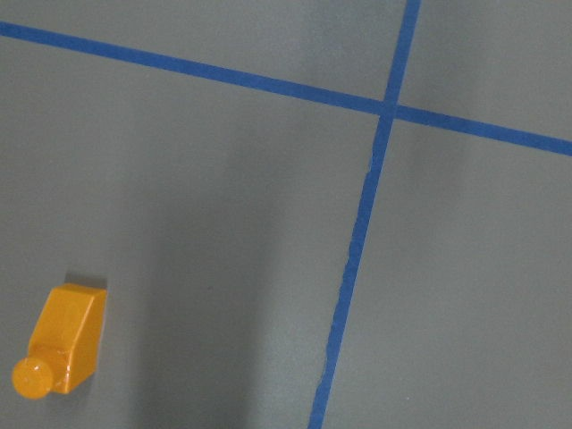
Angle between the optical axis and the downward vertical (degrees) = 3°
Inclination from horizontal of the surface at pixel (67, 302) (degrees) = 29°
